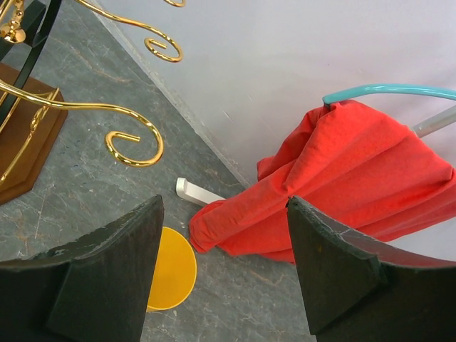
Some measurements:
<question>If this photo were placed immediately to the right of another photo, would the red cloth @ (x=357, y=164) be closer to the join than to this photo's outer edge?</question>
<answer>No.</answer>
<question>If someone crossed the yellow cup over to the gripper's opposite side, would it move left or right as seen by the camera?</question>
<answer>Right.</answer>
